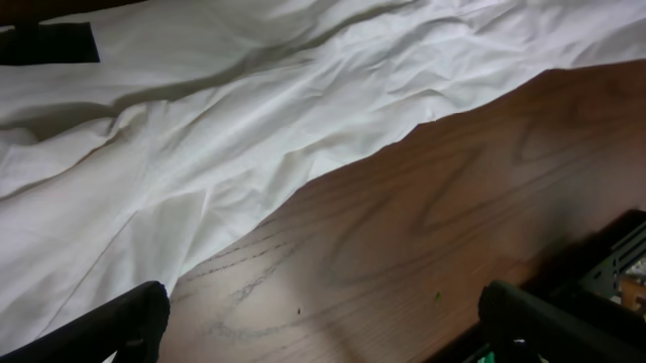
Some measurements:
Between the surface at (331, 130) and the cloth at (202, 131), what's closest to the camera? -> the cloth at (202, 131)
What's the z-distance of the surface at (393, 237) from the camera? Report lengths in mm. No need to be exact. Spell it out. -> two hundred ninety-seven millimetres
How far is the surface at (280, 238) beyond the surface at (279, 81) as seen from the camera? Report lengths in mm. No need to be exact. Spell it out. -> forty-nine millimetres
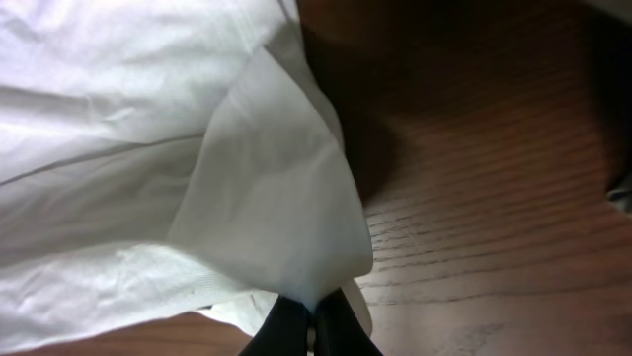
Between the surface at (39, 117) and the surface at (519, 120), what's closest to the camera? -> the surface at (519, 120)
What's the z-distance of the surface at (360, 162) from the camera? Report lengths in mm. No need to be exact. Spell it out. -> one hundred sixty-one millimetres
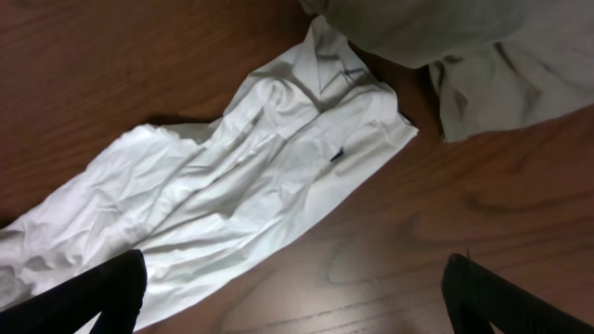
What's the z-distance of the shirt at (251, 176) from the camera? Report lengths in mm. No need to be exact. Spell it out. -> three hundred fourteen millimetres
